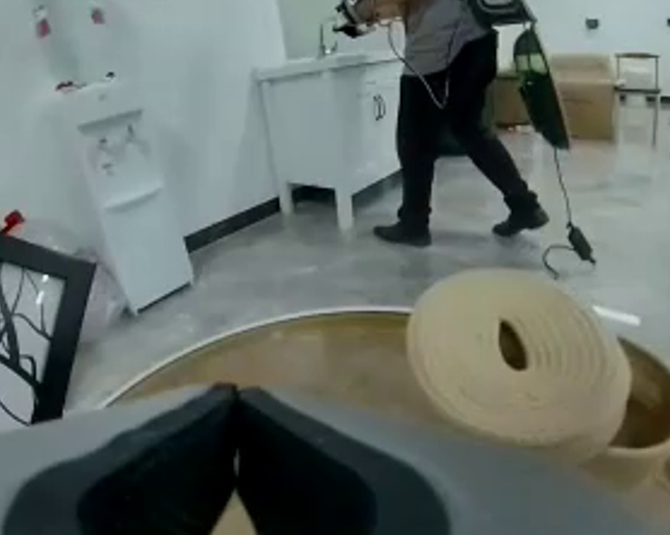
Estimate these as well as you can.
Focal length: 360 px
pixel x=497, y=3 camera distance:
3.2 feet
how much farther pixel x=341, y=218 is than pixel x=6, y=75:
3.1 feet
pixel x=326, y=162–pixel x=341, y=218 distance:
0.9 feet
